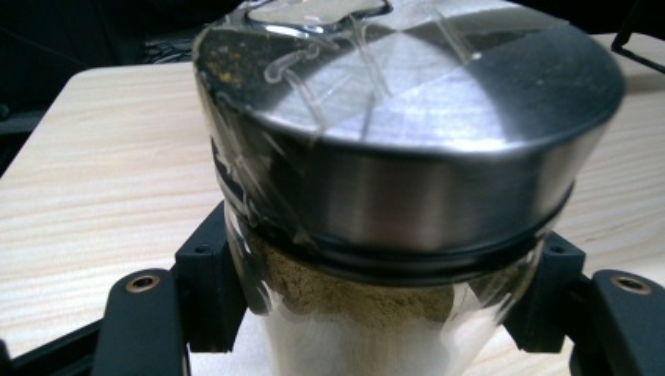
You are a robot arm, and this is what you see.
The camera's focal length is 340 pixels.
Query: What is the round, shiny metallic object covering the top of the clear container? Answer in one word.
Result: Lid
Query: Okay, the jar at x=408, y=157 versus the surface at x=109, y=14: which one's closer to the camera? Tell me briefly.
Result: The jar at x=408, y=157.
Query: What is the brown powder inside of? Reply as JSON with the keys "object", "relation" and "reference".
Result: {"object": "brown powder", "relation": "in", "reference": "clear jar"}
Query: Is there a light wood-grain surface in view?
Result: Yes, there is a light wood-grain surface in view.
